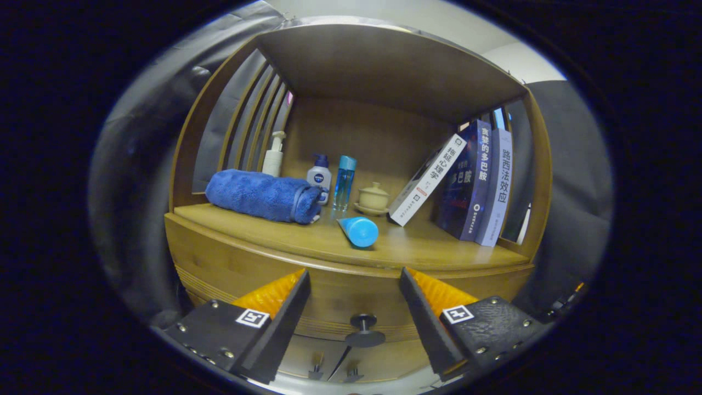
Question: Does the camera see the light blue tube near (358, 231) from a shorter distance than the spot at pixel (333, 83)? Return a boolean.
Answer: true

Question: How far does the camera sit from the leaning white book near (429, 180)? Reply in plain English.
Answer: Estimated at 33.3 cm.

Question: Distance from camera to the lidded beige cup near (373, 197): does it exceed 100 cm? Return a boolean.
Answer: false

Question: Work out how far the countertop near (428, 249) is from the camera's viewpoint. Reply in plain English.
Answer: 22.3 cm or so.

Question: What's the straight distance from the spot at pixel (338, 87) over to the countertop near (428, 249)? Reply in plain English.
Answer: Roughly 50.7 cm in a straight line.

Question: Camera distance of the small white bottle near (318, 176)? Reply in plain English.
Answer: Looks like 44.0 cm.

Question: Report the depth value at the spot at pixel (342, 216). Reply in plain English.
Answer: Looks like 34.6 cm.

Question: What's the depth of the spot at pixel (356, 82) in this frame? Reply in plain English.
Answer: I'd say 36.2 cm.

